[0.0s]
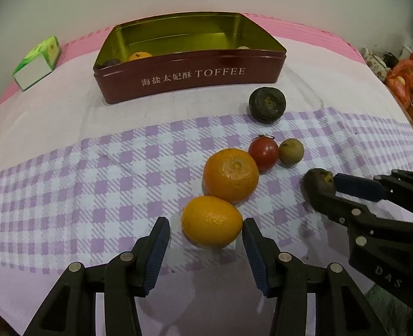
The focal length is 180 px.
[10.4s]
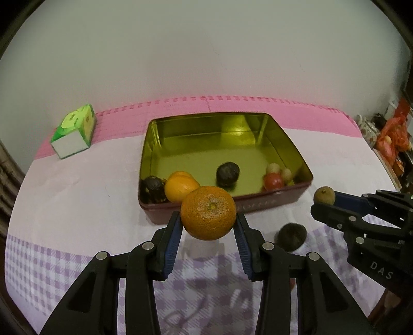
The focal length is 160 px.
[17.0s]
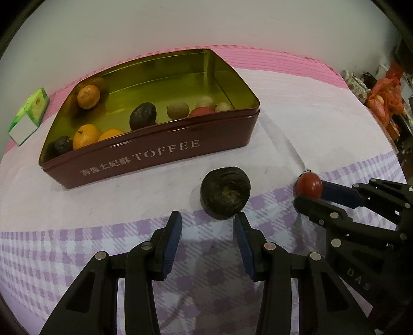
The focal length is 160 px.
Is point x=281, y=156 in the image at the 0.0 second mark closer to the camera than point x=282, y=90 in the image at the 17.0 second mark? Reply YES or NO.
YES
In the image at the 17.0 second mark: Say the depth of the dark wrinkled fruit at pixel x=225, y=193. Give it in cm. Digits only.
11.5
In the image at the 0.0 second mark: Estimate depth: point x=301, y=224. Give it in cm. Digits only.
14.0
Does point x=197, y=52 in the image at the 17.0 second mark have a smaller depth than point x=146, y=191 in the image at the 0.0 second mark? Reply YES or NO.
NO
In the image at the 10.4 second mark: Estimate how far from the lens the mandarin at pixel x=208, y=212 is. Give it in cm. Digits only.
10.4
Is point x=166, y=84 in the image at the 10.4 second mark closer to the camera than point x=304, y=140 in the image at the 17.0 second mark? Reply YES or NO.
NO
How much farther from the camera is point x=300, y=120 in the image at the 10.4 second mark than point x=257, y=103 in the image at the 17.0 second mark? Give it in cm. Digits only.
25.3
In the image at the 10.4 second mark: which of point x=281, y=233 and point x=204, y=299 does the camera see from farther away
point x=281, y=233
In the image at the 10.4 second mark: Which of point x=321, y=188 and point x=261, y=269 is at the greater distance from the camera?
point x=321, y=188
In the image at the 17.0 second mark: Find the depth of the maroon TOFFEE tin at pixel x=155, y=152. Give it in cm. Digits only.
13.5
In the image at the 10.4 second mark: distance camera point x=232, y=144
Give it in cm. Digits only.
30.1
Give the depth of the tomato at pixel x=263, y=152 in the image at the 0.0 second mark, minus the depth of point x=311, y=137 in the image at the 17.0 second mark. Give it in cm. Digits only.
-3.7
